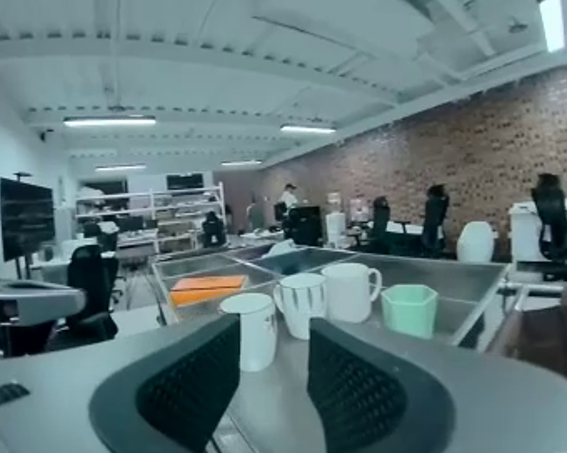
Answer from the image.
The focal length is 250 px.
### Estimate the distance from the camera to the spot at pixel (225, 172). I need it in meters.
about 5.12m

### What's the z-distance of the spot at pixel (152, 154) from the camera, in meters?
about 4.44m

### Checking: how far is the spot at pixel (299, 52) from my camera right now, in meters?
about 2.44m

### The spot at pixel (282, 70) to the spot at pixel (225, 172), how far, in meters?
about 2.87m

